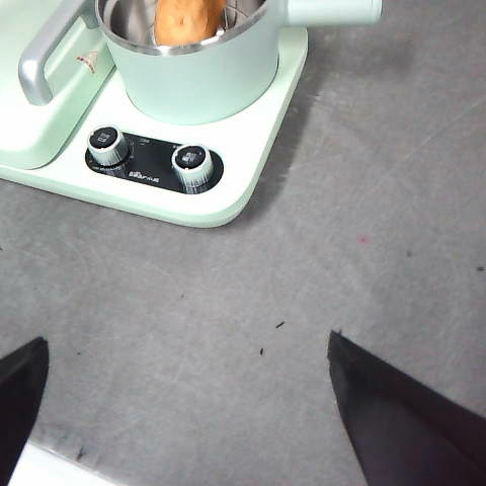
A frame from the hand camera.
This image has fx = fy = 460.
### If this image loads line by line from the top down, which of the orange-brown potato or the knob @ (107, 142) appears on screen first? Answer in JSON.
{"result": "the orange-brown potato"}

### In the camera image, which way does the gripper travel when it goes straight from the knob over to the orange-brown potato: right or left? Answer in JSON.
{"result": "right"}

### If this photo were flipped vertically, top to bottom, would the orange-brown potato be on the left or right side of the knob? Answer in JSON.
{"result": "right"}

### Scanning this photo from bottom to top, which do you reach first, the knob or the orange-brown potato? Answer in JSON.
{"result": "the knob"}

